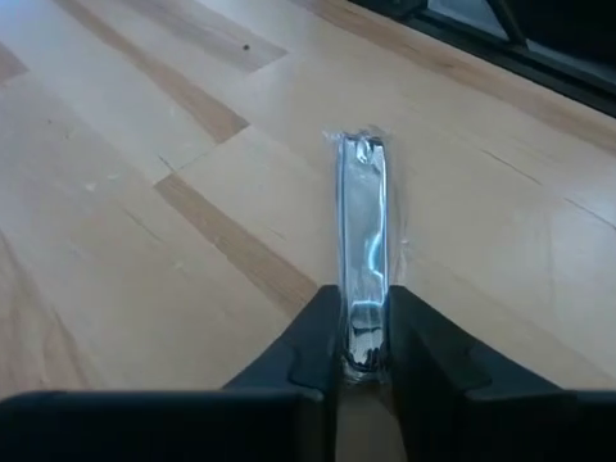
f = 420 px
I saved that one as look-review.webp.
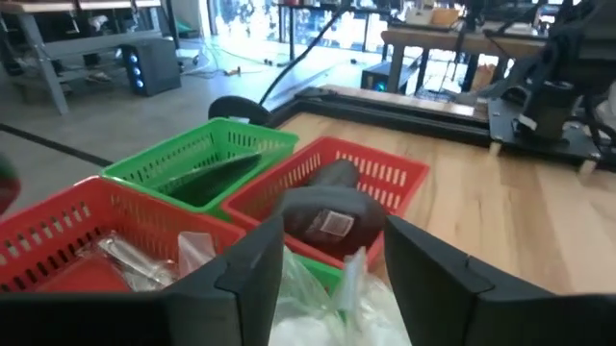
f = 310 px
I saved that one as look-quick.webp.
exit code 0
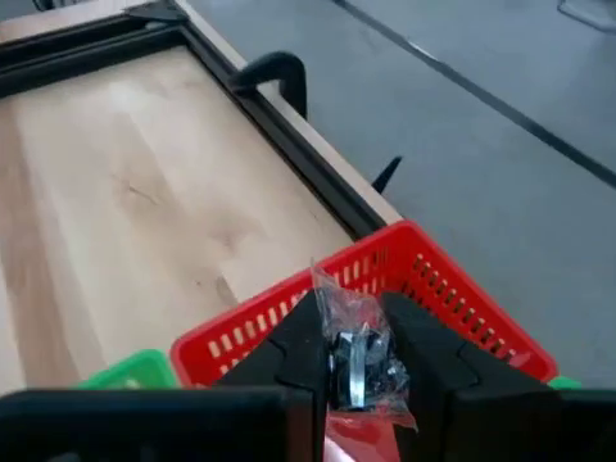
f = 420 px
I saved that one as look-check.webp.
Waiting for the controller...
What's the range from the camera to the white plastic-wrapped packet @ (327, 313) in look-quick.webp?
155 mm
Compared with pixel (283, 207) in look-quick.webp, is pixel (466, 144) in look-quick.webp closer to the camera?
no
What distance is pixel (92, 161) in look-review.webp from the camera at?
131 mm
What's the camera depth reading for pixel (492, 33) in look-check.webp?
2342 mm
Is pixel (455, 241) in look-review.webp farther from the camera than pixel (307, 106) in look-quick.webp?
no
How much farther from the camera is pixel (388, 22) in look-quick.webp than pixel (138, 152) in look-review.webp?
1583 mm
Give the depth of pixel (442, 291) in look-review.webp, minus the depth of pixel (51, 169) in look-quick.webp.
-1865 mm
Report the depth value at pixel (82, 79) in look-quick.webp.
3449 mm
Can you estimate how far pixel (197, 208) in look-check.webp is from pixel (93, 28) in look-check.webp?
310 mm
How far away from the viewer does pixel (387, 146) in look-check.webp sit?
1716 mm
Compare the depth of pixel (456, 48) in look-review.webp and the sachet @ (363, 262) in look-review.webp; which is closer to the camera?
the sachet @ (363, 262) in look-review.webp
